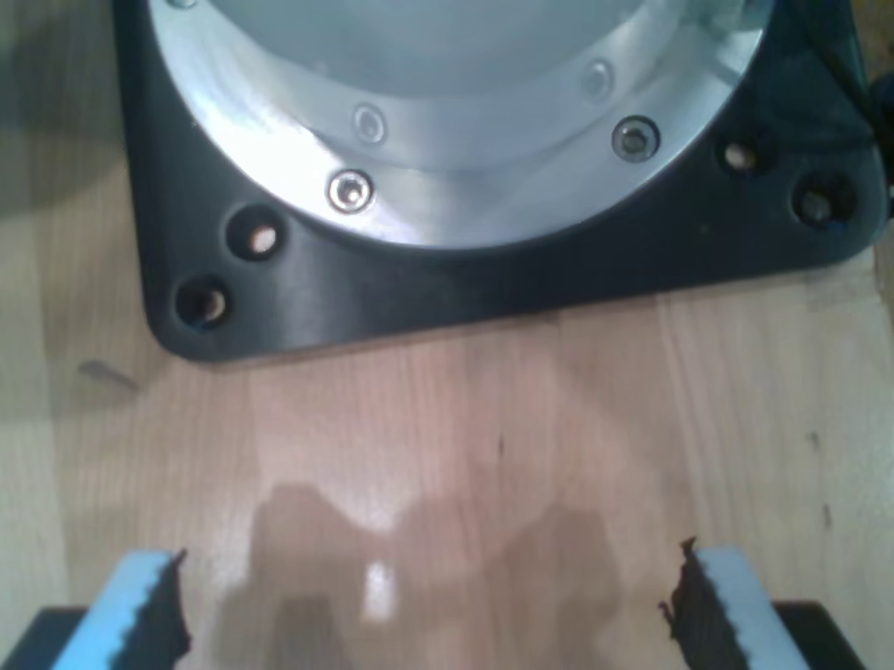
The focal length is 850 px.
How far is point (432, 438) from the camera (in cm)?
17.0
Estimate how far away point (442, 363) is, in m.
0.171
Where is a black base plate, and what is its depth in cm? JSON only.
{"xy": [706, 224], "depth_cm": 16.2}
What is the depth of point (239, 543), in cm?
17.2
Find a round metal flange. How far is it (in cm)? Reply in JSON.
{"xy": [479, 112], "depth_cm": 10.9}
